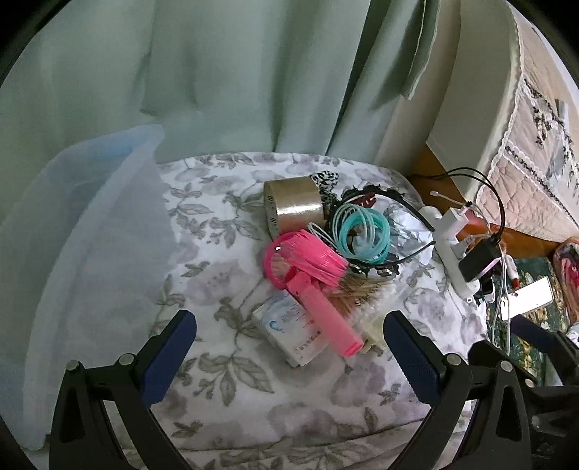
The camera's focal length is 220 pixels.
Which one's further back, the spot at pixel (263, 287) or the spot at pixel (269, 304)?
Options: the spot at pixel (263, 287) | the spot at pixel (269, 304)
the spot at pixel (263, 287)
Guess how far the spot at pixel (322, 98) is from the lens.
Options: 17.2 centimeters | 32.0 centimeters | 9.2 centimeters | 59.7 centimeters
32.0 centimeters
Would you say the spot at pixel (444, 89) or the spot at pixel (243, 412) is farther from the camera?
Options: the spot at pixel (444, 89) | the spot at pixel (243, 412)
the spot at pixel (444, 89)
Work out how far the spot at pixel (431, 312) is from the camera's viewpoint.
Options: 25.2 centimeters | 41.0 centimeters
25.2 centimeters
